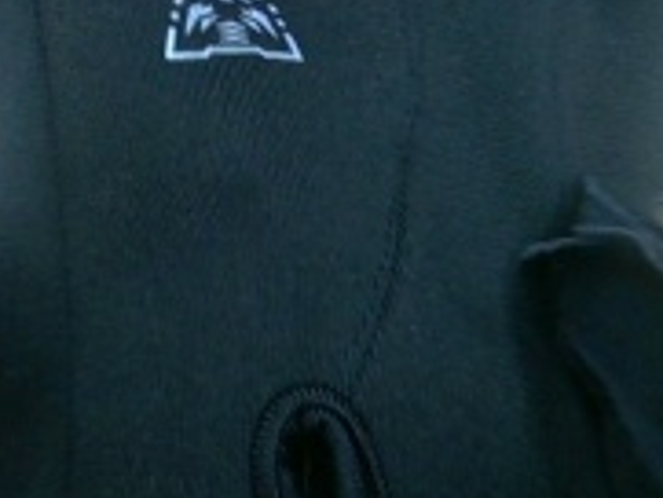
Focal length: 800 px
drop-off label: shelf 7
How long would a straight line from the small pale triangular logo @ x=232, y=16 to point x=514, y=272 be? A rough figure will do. 5 cm
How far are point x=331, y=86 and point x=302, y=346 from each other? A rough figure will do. 3 cm
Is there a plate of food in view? No, there's no plate of food in view.
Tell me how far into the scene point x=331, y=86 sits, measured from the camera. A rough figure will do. 10 cm
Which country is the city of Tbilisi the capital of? Tbilisi is the capital of Georgia.
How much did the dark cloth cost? Can't tell from a photo.
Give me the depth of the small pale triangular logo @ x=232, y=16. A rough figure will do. 10 cm
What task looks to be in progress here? It looks like handling or folding a dark piece of fabric, though the exact task isn't clear.
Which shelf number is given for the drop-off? Shelf 7
